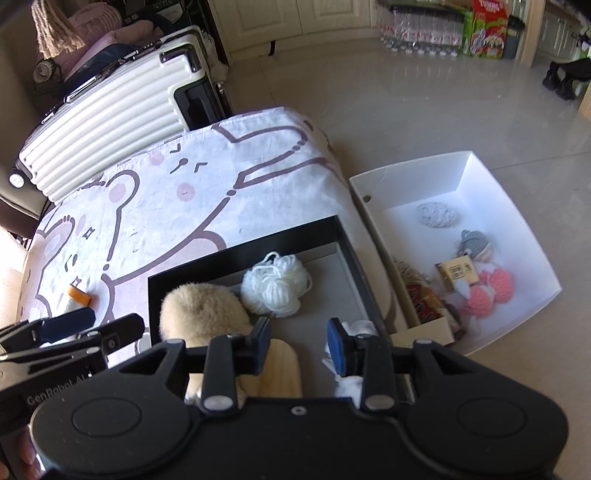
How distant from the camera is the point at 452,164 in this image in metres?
0.45

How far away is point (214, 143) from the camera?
1.441ft

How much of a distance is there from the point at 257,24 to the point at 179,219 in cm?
110.9

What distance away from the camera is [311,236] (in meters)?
0.27

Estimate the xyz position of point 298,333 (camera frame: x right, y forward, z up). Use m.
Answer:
(-0.003, 0.266, -0.076)

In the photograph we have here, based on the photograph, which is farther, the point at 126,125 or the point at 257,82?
the point at 257,82

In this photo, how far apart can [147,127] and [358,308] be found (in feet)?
1.62

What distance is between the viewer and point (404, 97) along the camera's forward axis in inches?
28.83

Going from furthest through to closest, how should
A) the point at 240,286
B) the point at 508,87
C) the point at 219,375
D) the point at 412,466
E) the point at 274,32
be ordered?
1. the point at 274,32
2. the point at 508,87
3. the point at 240,286
4. the point at 219,375
5. the point at 412,466

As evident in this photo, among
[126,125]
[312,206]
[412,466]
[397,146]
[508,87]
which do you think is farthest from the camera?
[508,87]

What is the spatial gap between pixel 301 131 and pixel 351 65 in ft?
2.40

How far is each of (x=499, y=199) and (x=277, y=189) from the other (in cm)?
38.9

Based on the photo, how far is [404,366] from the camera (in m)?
0.08

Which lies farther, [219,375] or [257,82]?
[257,82]

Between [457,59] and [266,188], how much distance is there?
125.0cm

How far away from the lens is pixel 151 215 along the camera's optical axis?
383 millimetres

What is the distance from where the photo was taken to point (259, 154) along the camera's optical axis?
0.41 meters

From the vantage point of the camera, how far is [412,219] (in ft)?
1.63

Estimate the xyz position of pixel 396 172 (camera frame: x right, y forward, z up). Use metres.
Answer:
(0.167, 0.447, 0.148)

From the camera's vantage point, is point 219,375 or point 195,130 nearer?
point 219,375

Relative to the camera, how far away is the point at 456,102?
701 mm

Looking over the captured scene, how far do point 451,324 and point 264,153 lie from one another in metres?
0.37

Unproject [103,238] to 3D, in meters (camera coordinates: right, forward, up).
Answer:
(-0.342, 0.384, 0.031)
